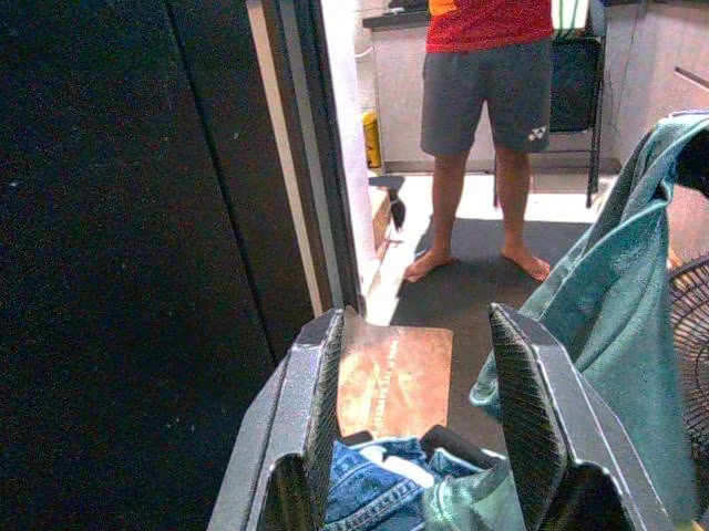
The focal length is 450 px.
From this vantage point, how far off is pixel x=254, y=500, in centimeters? 6.3 cm
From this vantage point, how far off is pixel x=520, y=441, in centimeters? 8.7 cm
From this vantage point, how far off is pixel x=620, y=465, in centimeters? 6.5 cm
